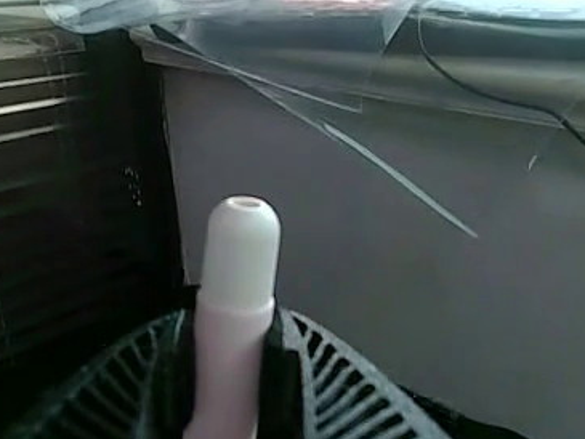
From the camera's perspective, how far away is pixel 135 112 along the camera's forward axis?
716 millimetres

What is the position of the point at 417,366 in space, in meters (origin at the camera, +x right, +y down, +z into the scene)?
(0.099, 0.117, 0.587)

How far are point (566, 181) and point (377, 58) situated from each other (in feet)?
0.440

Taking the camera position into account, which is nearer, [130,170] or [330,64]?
[330,64]

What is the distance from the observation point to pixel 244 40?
1.666 ft

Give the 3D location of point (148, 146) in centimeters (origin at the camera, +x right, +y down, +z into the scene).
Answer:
(-14.6, -7.4, 72.8)

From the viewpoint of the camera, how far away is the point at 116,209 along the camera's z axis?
2.443 feet

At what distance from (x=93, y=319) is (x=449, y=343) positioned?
0.392 metres

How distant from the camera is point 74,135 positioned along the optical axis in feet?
2.264

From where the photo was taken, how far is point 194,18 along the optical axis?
519 mm

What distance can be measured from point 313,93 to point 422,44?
0.079 meters

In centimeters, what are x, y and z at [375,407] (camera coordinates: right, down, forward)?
(1.2, 2.7, 10.6)

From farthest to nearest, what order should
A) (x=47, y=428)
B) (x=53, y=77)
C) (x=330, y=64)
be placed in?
(x=53, y=77)
(x=330, y=64)
(x=47, y=428)

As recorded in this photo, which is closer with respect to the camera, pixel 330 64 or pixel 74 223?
pixel 330 64

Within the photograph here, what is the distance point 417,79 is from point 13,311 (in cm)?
45.7

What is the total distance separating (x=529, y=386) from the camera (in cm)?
50.7

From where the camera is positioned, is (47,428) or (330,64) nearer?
(47,428)

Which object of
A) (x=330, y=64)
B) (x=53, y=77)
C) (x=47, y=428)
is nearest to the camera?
(x=47, y=428)

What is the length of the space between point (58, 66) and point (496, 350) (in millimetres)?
450

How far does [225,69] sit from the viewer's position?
0.514 meters

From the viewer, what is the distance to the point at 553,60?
403 mm

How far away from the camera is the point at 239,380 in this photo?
0.135 meters

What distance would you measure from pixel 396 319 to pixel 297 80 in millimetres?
212
